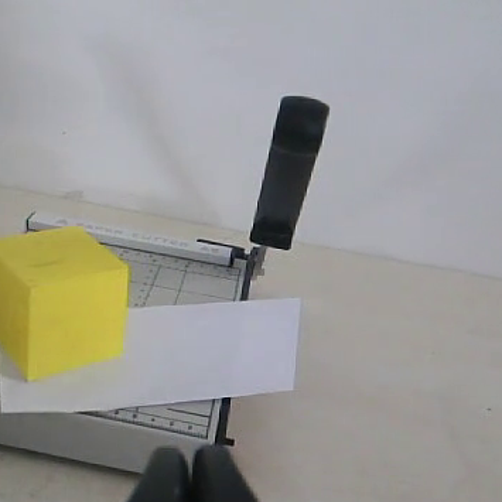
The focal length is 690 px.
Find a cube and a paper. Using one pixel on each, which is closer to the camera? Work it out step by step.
Cube: pixel (53, 283), depth ≈ 36.1 cm
Paper: pixel (226, 349), depth ≈ 43.1 cm
Compare the depths: 36.1 < 43.1
Closer to the camera: cube
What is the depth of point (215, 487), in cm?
10.0
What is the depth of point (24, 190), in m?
0.711
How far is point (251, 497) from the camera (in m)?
0.098
